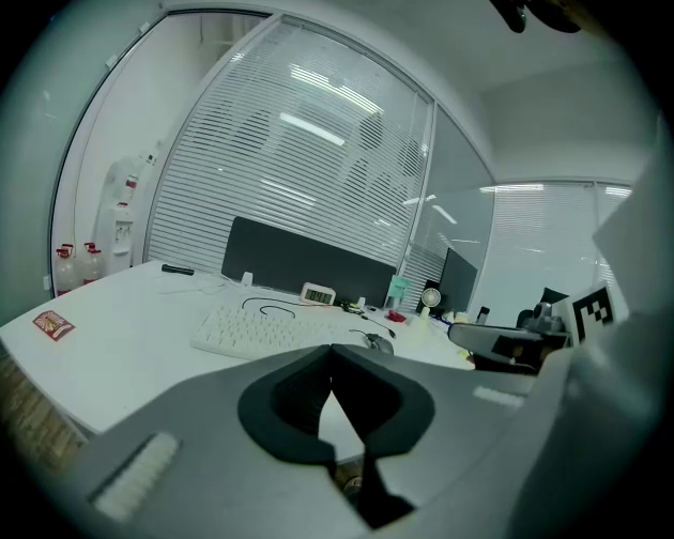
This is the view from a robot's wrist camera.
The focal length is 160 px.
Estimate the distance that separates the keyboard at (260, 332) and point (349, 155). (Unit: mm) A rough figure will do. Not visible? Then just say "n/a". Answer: 823
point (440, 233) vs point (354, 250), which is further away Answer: point (440, 233)
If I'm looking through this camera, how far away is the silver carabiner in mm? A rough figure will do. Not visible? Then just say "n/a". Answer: n/a
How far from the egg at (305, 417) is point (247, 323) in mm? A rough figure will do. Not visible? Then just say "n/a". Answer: n/a
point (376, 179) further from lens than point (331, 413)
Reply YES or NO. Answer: YES
